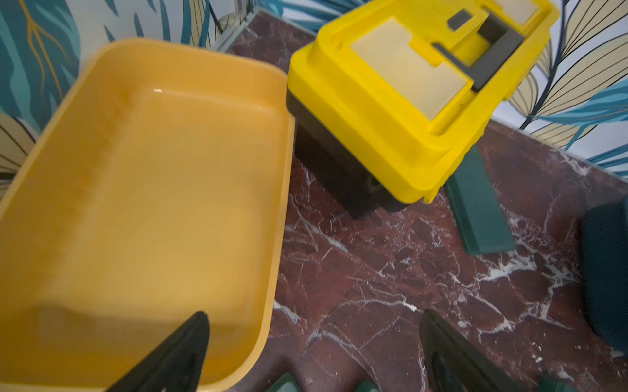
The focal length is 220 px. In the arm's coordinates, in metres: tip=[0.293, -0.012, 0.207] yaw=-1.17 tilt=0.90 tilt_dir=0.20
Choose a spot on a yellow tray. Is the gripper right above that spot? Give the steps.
Yellow tray: pixel (142, 206)
Going straight down, the gripper lands at: (276, 303)
Gap right in the image ≈ -0.173 m
Gap up in the image ≈ 0.106 m
Image right, in the arm's axes = (cos(yaw), sin(yaw)) = (cos(-1.17), sin(-1.17)) = (0.390, -0.921)
Image up, in the arm's axes = (-sin(yaw), cos(yaw)) = (0.921, 0.390)
Move = gap right × image right + gap up × image up = -0.173 × (0.390, -0.921) + 0.106 × (0.921, 0.390) = (0.030, 0.201) m
New position = tip + move = (0.293, -0.012) + (0.030, 0.201) = (0.323, 0.189) m
Distance to move = √(0.030² + 0.201²) = 0.203 m
Lined up (within 0.02 m)? 0.203 ≥ 0.02, so no
